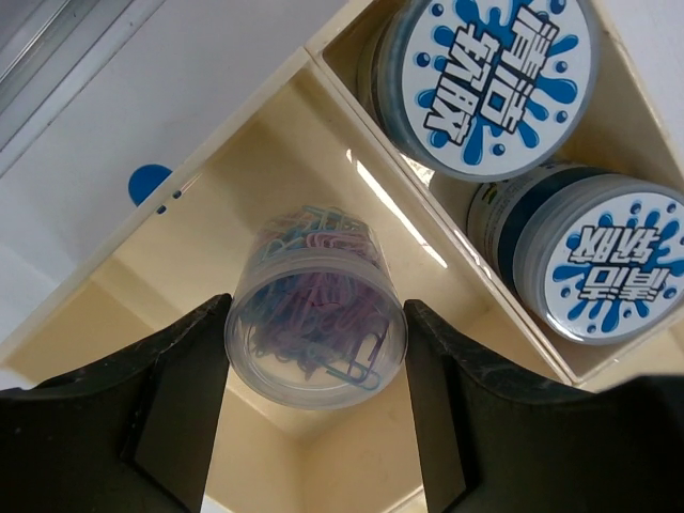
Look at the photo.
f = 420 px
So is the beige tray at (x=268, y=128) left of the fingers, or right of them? Left, no doubt.
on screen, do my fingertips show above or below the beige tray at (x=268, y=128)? In the shot, the fingertips are below the beige tray at (x=268, y=128).
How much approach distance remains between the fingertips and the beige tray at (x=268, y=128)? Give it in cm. I'd say 8.5 centimeters.
